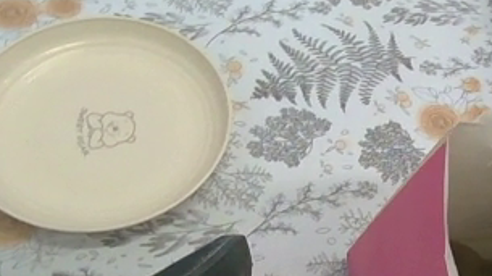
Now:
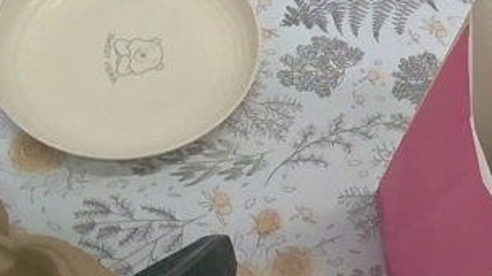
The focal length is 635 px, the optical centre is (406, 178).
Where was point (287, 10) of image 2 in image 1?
[257, 83]
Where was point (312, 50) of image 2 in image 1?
[281, 122]
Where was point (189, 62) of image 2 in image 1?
[161, 134]
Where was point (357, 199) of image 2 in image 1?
[325, 266]
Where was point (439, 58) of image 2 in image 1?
[404, 127]
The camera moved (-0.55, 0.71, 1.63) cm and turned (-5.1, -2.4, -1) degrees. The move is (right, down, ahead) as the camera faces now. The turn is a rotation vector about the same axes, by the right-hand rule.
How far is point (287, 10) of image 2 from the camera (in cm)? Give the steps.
Match in image 1: (257, 83)
Lens distortion: small
Corrected for the turn = (257, 83) rotated by (5.1, 2.4, 1) degrees = (285, 23)
Parallax in y = 23 - 10 = 13 px
Pixels from centre = 23 - 178 = -155 px
Depth = (focal length * move down - pixels from centre * move ahead) / parallax = (635 * 0.71 - (-155) * 1.63) / 13 = (450.85 - (-252.65)) / 13 = 703.5 / 13 = 54.1 cm
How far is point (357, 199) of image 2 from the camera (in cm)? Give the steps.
Match in image 1: (325, 266)
Lens distortion: small
Corrected for the turn = (325, 266) rotated by (5.1, 2.4, 1) degrees = (351, 208)
Parallax in y = 208 - 199 = 9 px, too small to triangulate
Depth by eye ~ 49.1 cm
